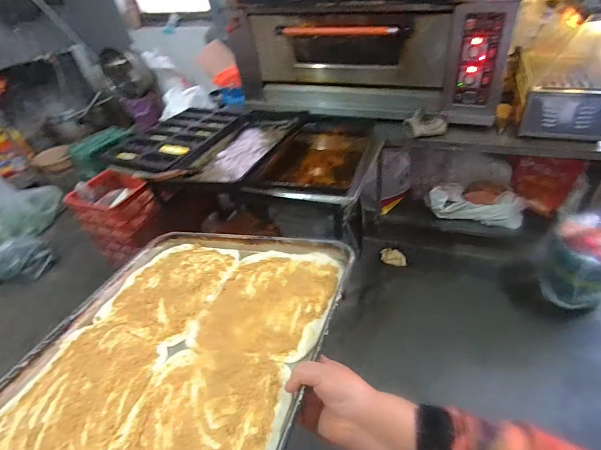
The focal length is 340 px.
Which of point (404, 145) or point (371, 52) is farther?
point (404, 145)

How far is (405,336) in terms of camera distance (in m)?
1.85

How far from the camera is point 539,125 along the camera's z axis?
1427 mm

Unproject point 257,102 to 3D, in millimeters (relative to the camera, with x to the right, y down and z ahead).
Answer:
(-233, -693, 1962)

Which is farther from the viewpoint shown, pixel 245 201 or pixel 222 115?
pixel 245 201

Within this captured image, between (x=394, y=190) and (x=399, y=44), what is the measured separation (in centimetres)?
88.7

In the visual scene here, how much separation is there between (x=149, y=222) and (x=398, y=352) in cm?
152.7

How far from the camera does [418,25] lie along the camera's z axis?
140.9 centimetres

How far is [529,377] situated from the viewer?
1686 mm

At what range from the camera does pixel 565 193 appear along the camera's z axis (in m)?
1.68

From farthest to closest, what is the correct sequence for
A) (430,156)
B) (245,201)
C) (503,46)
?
(245,201), (430,156), (503,46)

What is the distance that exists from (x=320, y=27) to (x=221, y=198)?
1152 millimetres

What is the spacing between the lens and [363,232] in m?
1.89

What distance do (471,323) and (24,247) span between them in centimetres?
271.3

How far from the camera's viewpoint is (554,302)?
59.49 inches

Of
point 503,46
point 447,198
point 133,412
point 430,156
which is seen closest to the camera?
point 133,412

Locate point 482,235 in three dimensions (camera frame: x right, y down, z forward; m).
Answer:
(1.036, 0.062, 1.821)

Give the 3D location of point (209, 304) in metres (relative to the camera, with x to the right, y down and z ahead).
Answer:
(-0.137, 0.121, 0.539)

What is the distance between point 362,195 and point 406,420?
1623 mm

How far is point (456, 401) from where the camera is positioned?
1.80 meters

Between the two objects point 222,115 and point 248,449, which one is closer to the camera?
point 248,449

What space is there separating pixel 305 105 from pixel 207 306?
1.61m

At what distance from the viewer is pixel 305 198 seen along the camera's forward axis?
1.32 m
